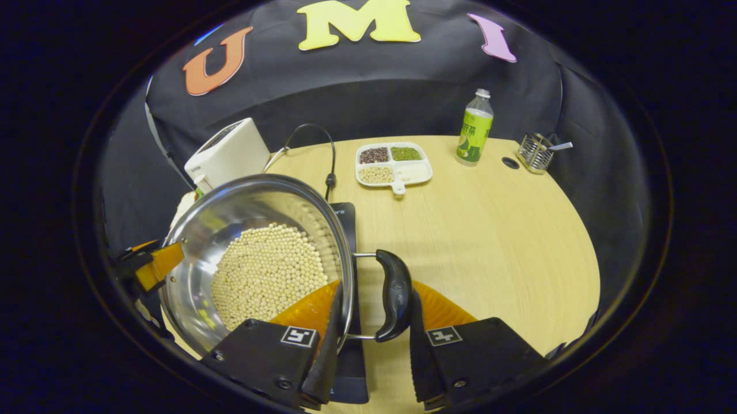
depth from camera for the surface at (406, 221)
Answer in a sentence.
The z-distance from the camera to the surface at (406, 221) is 12.1 in.
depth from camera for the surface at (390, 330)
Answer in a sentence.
The z-distance from the camera to the surface at (390, 330) is 3.6 in.
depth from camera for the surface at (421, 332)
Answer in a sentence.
The z-distance from the camera to the surface at (421, 332) is 2.8 in.
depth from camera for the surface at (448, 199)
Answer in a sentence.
The z-distance from the camera to the surface at (448, 199) is 13.0 in.
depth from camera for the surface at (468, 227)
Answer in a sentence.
The z-distance from the camera to the surface at (468, 227) is 11.3 in.
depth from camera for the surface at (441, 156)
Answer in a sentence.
The z-distance from the camera to the surface at (441, 156) is 16.6 in.
